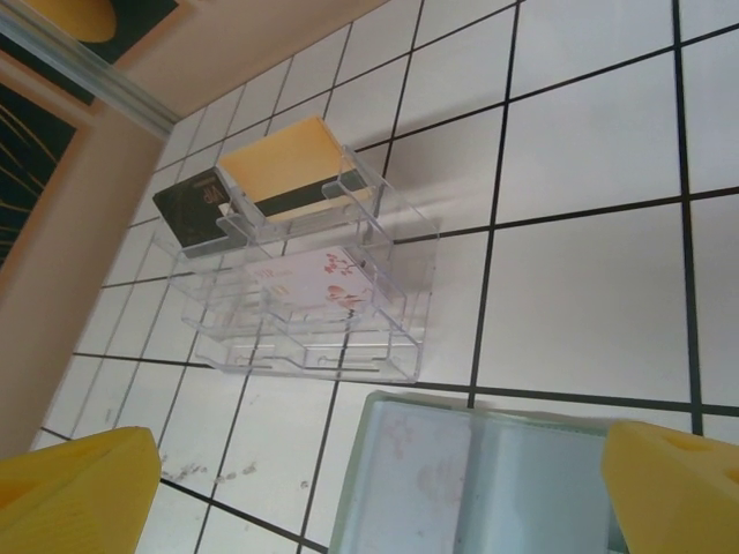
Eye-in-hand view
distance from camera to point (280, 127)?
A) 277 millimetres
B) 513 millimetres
B)
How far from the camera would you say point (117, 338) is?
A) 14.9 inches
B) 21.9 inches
B)
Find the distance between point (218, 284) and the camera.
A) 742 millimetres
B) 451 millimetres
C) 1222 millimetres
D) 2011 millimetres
B)
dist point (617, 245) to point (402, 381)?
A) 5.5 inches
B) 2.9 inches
A)
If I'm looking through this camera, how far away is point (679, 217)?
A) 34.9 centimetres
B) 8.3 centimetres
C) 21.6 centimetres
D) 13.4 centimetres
C)
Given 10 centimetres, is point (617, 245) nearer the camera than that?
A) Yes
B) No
B)
